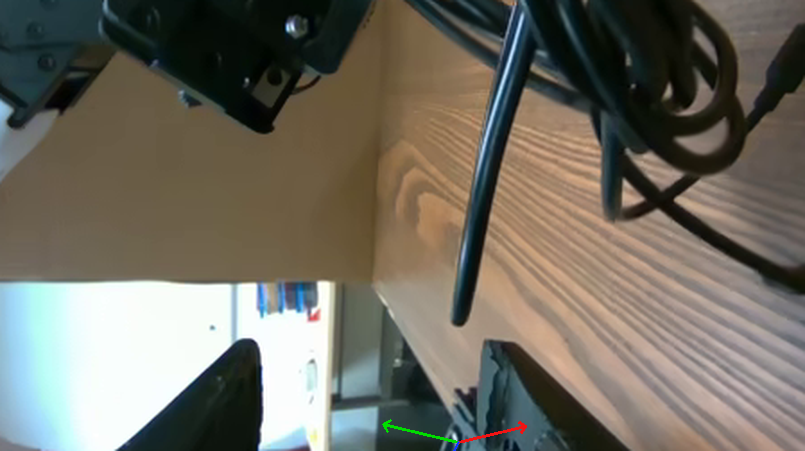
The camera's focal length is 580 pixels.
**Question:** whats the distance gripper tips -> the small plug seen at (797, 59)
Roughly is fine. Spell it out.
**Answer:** twenty centimetres

